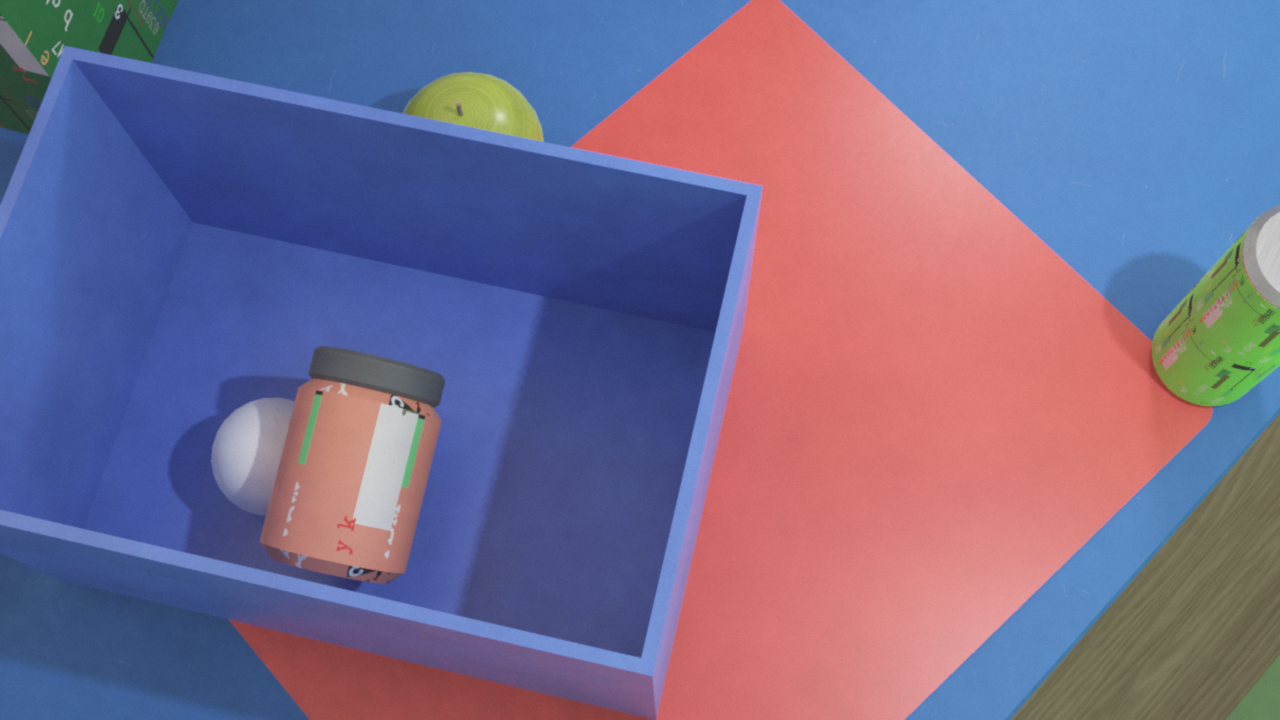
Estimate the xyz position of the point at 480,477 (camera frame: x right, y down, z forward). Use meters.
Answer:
(-0.079, 0.058, 0.733)

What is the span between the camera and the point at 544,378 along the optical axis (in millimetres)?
749

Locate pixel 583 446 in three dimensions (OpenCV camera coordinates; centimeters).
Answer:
(-2.8, 4.3, 73.7)

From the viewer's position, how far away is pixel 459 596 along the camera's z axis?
0.714m

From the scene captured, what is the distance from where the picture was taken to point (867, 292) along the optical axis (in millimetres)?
764

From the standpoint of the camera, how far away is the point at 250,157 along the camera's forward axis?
2.227 ft

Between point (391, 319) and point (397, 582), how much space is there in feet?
0.447

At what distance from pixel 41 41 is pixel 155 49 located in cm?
11.6

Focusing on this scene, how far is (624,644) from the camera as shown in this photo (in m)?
0.705

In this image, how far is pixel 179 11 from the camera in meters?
0.827

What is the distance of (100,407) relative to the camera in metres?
0.718

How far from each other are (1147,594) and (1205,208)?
78.3 cm

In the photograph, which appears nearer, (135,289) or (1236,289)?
(1236,289)

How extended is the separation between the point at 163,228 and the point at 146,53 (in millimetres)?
122

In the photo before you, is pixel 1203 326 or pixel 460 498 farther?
pixel 460 498

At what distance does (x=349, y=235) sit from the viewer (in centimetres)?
74.5

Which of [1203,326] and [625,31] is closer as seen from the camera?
[1203,326]
